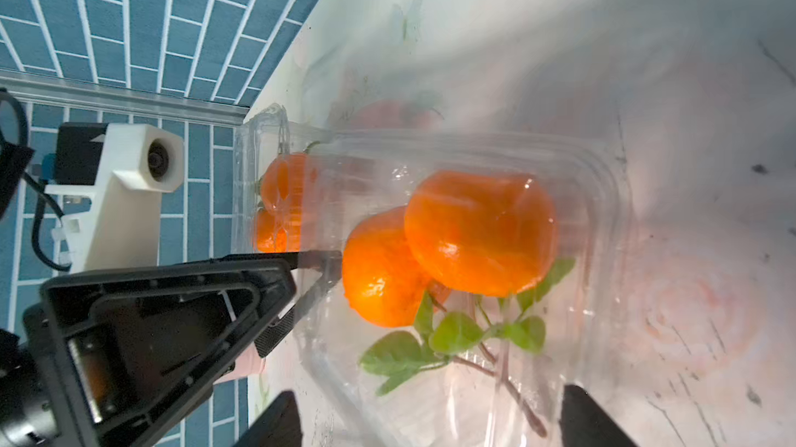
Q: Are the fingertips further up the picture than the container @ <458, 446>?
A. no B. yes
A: B
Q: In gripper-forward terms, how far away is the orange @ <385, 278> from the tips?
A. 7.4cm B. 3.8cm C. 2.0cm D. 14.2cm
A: A
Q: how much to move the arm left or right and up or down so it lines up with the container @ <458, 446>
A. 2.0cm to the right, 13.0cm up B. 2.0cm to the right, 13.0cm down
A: B
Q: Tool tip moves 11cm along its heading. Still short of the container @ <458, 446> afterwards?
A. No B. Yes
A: A
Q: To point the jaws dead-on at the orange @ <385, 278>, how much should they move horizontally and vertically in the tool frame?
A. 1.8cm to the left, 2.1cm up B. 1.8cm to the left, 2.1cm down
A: B
